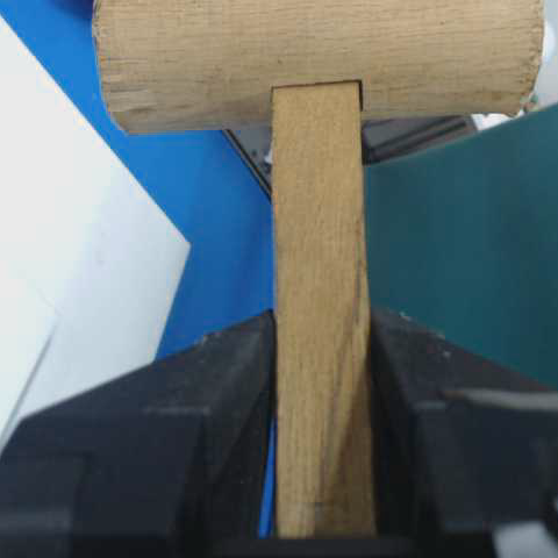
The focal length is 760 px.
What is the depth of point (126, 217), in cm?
50.8
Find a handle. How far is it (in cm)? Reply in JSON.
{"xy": [319, 234], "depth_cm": 14.6}
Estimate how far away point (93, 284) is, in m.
0.460
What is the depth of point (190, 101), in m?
0.158
